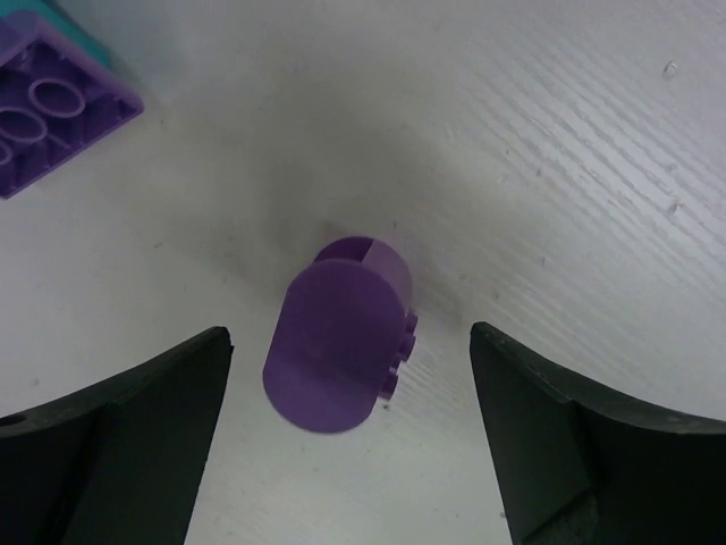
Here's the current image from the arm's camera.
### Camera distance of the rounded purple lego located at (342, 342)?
13.6 cm

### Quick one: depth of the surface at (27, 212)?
17.8 cm

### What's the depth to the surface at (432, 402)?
17.5 cm

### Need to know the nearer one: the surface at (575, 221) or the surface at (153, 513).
the surface at (153, 513)

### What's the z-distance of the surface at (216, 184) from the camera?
16.1 cm

